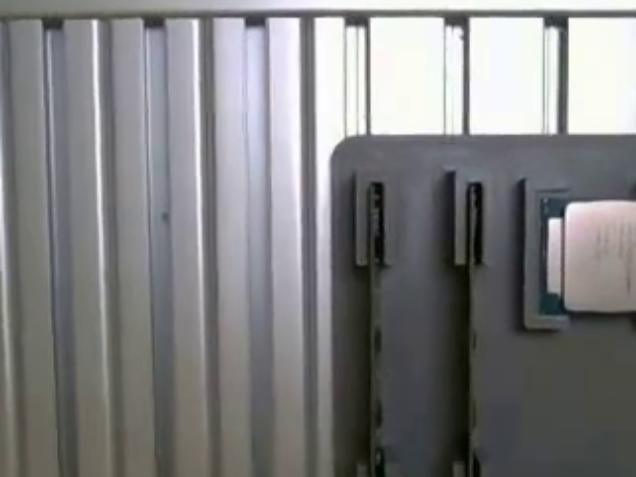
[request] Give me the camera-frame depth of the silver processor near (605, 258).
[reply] 28.9 centimeters
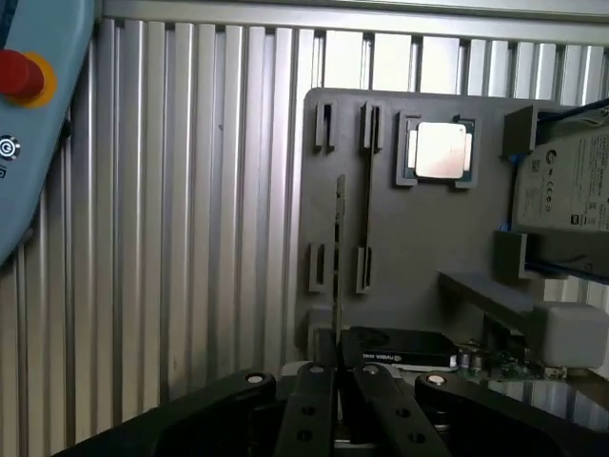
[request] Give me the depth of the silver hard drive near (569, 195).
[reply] 24.0 centimeters
